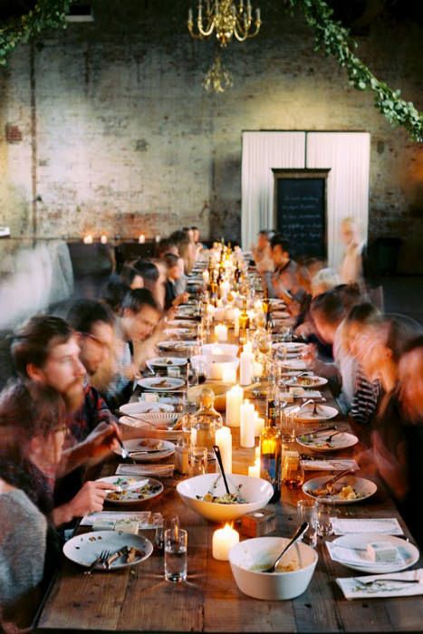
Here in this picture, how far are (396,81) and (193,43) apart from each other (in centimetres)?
385

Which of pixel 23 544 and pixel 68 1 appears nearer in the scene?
pixel 23 544

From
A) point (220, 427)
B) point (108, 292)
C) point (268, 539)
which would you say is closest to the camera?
point (268, 539)

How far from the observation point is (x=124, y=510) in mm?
2377

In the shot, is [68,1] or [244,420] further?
[68,1]

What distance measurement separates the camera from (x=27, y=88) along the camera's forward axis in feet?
51.3

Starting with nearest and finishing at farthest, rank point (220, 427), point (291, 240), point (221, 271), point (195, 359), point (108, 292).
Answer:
point (220, 427) < point (195, 359) < point (108, 292) < point (221, 271) < point (291, 240)

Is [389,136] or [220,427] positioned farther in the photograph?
[389,136]

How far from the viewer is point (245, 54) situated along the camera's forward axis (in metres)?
15.5

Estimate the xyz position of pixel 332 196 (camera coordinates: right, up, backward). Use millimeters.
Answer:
(2256, 2231, -15453)

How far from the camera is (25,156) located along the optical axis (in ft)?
51.9

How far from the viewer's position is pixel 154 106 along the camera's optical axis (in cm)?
1559

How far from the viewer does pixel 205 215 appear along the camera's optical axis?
15695 millimetres

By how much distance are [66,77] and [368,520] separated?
47.8 ft

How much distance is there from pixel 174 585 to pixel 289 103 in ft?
47.5

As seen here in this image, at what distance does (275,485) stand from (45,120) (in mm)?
14311

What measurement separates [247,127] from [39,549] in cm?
1408

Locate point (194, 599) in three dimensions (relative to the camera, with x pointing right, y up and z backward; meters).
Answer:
(-0.04, -0.61, -1.81)

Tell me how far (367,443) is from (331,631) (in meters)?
1.93

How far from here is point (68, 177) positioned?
51.7ft

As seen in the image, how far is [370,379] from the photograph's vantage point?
360 cm

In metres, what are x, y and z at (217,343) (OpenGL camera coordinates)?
(0.04, -0.16, -4.95)

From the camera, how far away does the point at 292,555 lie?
1932mm
